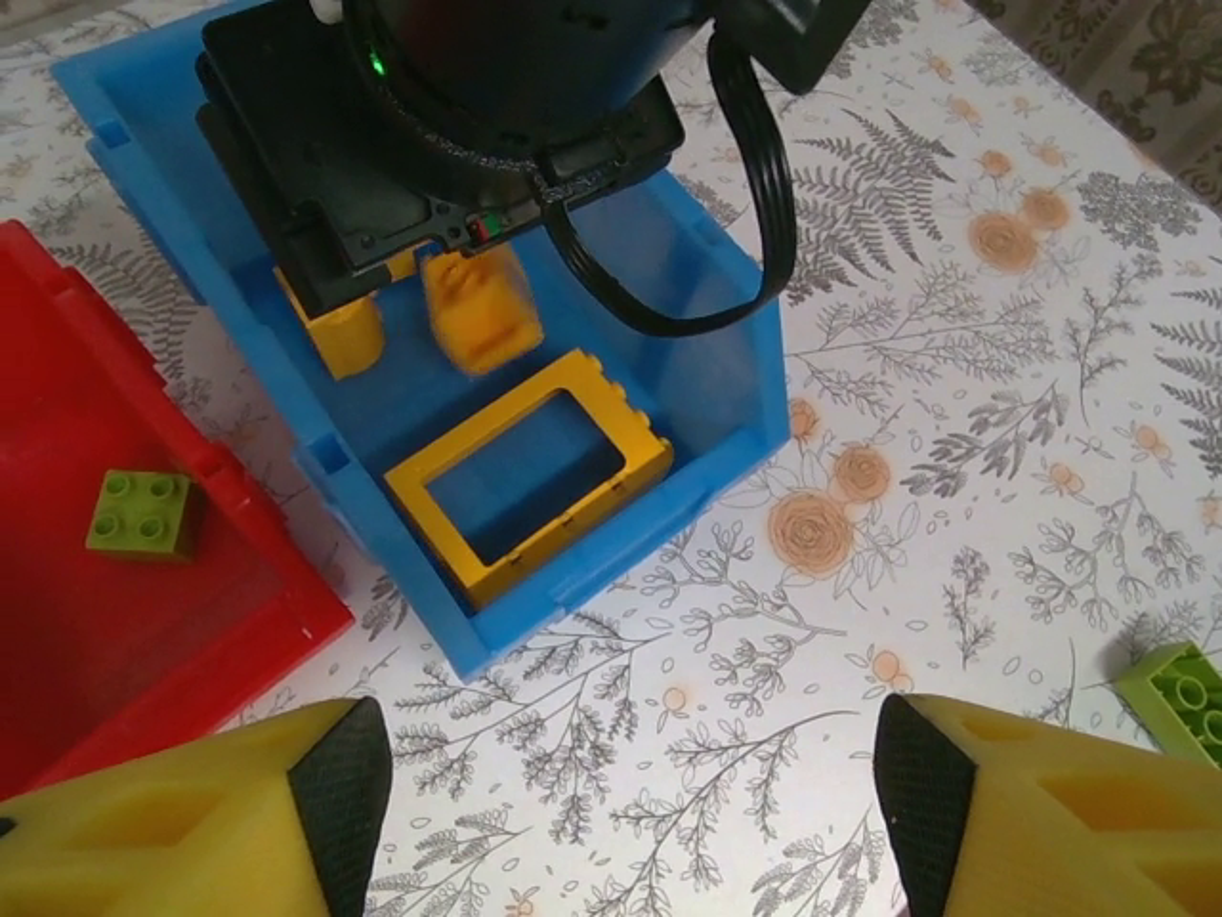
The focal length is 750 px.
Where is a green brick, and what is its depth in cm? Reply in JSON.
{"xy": [146, 514], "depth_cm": 28.3}
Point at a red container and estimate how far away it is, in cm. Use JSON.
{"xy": [128, 658], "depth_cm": 28.1}
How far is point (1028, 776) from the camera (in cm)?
6.8
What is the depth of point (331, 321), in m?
0.294
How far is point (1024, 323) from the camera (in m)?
0.396
